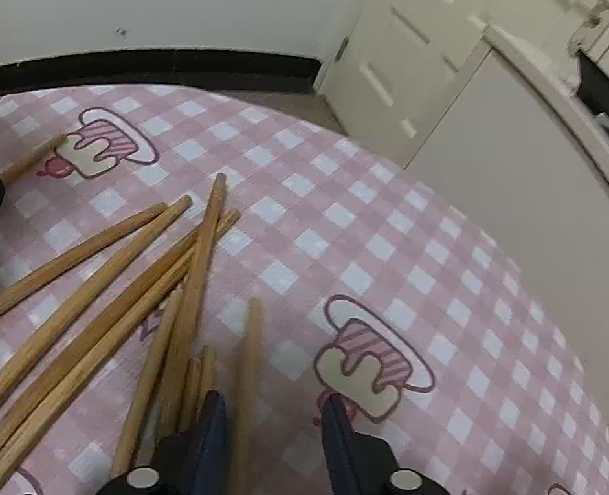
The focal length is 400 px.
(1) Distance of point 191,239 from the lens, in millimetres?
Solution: 148
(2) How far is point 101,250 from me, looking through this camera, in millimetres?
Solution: 135
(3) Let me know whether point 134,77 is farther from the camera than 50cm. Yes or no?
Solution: Yes.
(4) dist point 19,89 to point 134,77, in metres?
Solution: 0.436
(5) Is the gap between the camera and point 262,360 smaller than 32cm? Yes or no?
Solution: Yes.
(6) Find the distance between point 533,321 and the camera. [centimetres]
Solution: 19.5
